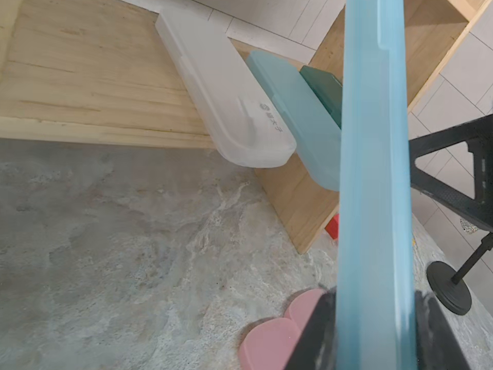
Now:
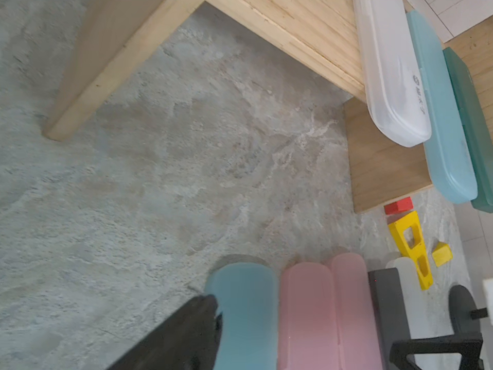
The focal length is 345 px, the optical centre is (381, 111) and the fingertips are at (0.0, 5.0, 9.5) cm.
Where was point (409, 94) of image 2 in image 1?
[259, 122]
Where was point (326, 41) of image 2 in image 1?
[150, 115]
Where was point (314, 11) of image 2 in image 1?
[126, 95]
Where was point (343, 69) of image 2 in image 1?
[178, 131]
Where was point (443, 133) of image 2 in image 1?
[313, 138]
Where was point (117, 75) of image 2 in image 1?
out of view
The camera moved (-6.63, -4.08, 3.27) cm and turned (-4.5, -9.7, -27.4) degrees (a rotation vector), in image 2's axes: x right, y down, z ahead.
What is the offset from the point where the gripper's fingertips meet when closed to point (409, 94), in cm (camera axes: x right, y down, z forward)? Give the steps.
Same point in image 1: (259, 122)
Lens distortion: small
With the camera's turn undone = (259, 122) rotated by (4.5, 9.7, 27.4) degrees = (333, 54)
Shift in x = 333 - 409 = -76 px
Pixels from centre = 333 - 381 = -48 px
Depth = (focal length · move right - pixels from centre · move ahead) / shift = (345 · (-6.63) - (-48) · 3.27) / (-76) = (-2287.35 - (-156.96)) / (-76) = -2130.39 / (-76) = 28.0 cm
Right of the camera ≈ 2.3 cm
Down from the camera ≈ -1.2 cm
From the fingertips = (right, down, depth) - fingertips = (2.3, -1.2, 28.0) - (0.0, 5.0, 9.5) = (2.3, -6.2, 18.5) cm
If I closed now, would that point be between the fingertips? no
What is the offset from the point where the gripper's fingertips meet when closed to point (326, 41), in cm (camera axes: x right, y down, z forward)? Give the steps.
Same point in image 1: (150, 115)
Lens distortion: small
With the camera's turn undone = (150, 115) rotated by (4.5, 9.7, 27.4) degrees = (250, 4)
Shift in x = 250 - 326 = -76 px
Pixels from centre = 250 - 381 = -131 px
Depth = (focal length · move right - pixels from centre · move ahead) / shift = (345 · (-6.63) - (-131) · 3.27) / (-76) = (-2287.35 - (-428.37)) / (-76) = -1858.98 / (-76) = 24.5 cm
Right of the camera ≈ -4.0 cm
Down from the camera ≈ -4.6 cm
From the fingertips = (right, down, depth) - fingertips = (-4.0, -4.6, 24.5) - (0.0, 5.0, 9.5) = (-4.0, -9.6, 15.0) cm
If I closed now, would that point be between the fingertips? no
